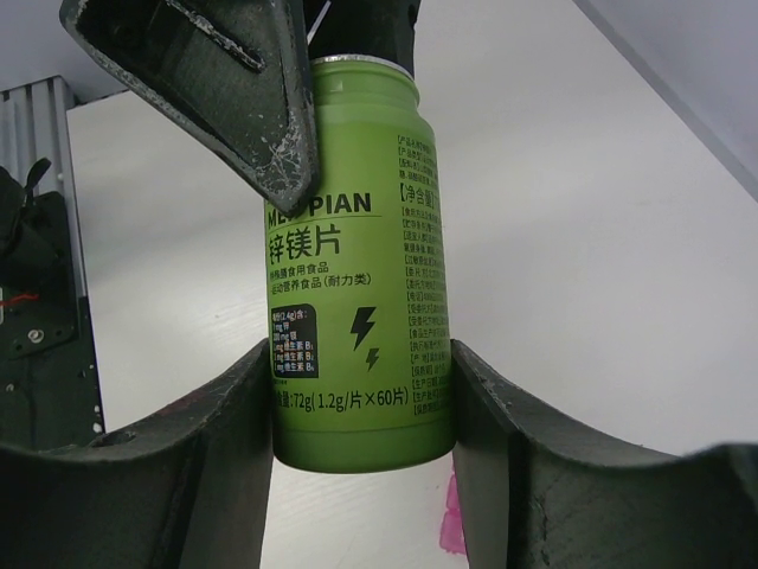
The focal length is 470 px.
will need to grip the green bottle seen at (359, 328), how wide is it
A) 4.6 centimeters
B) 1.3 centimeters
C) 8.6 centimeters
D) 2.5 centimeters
A
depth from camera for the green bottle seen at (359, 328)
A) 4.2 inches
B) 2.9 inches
A
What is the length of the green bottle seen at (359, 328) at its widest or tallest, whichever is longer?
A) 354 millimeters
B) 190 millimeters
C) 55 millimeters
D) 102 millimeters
D
